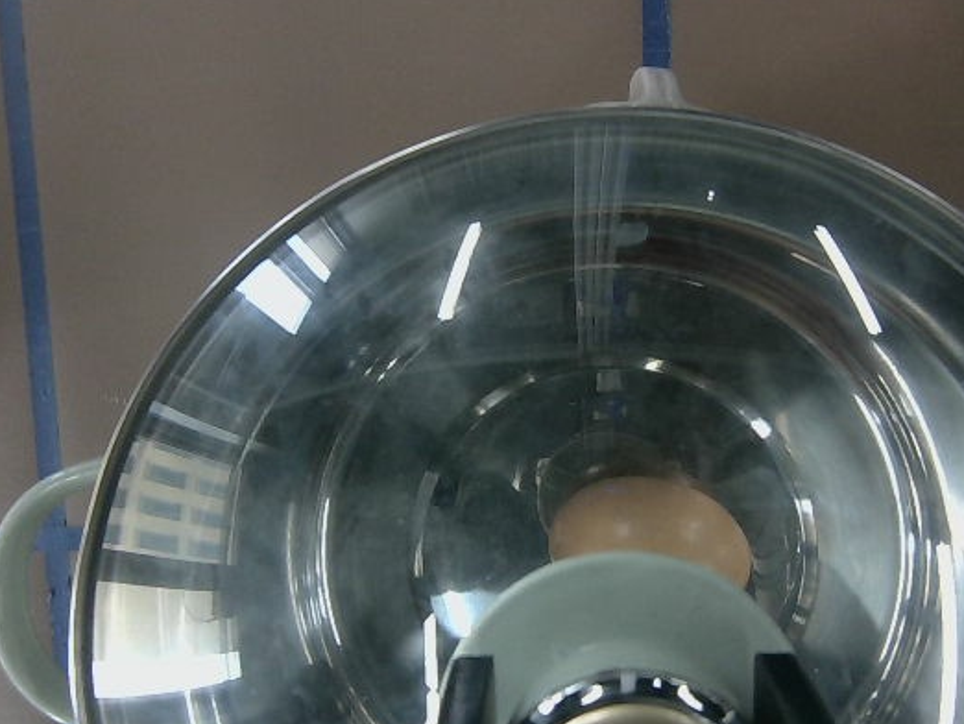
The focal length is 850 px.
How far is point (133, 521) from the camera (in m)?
0.194
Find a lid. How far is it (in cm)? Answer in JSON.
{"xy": [325, 525], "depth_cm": 24.8}
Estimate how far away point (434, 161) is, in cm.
18.8
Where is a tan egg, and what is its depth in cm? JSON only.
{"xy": [654, 516], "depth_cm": 26.1}
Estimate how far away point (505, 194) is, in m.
0.201
